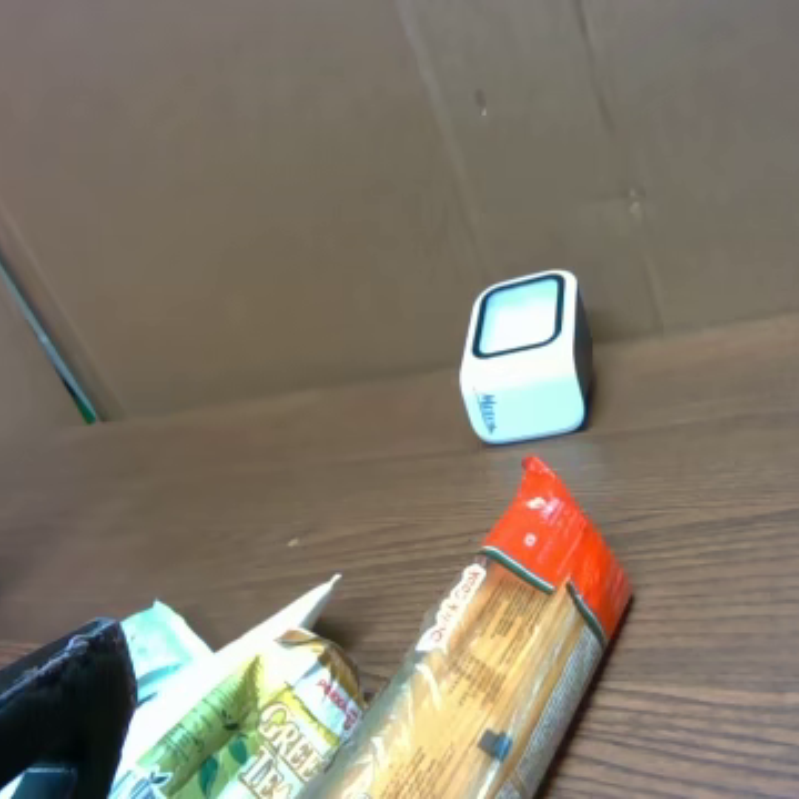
Operator: Please estimate how far the white scanner @ (527, 358) lies ahead of the gripper tips along its pointing axis. Measure in cm. Just the number.
Robot: 41.8
Operator: In the left-right direction, how far is the white scanner @ (527, 358) from the fingers in cm?
Robot: 3.1 to the right
